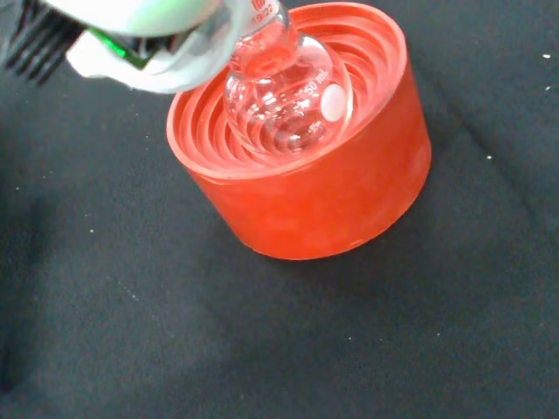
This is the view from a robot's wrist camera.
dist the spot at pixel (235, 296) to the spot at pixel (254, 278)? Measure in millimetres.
10 mm
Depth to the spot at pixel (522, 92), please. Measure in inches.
8.6 in
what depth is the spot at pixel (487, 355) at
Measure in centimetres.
16.4 cm
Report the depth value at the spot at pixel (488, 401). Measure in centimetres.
15.6 cm
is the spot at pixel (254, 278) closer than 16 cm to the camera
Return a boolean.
false
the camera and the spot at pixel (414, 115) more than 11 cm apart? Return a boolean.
true
